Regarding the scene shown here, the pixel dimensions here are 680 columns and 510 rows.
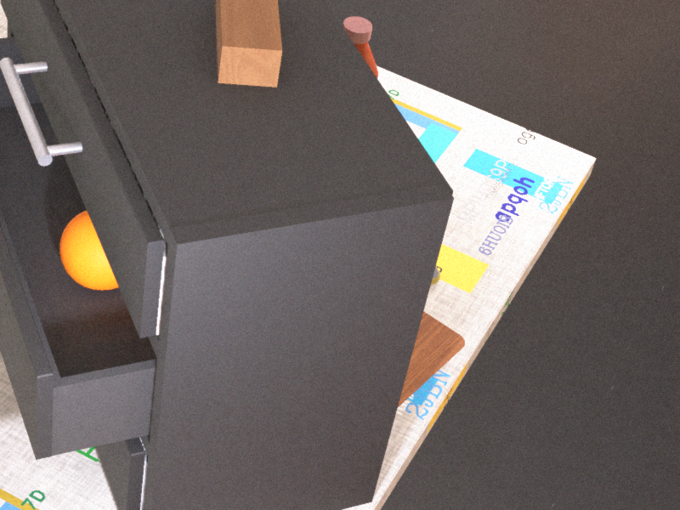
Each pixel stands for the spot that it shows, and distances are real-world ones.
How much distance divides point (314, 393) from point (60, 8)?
0.364 metres

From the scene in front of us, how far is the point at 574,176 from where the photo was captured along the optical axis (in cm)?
163.0

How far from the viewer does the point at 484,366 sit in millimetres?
2472

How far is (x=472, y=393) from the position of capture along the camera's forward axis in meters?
2.422

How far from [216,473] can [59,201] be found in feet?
1.009

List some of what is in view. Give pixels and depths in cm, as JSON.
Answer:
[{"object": "block", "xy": [248, 42], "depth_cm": 105.4}]

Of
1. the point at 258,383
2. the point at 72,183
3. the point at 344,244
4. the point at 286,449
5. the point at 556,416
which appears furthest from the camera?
the point at 556,416

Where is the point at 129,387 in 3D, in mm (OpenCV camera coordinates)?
(-155, 97, 1052)

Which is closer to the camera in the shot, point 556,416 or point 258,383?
point 258,383

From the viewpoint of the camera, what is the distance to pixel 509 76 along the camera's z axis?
10.270 feet

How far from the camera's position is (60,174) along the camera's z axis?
130.1 cm

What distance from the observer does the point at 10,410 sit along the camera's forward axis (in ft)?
4.133

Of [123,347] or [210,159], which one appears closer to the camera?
[210,159]

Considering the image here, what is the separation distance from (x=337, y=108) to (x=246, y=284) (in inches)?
6.53

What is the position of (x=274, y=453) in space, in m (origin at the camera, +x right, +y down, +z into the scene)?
(-0.053, 0.158, 1.137)

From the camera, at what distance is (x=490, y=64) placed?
3155 millimetres

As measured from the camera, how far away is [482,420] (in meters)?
2.380

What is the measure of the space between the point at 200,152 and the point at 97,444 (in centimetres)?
24.5
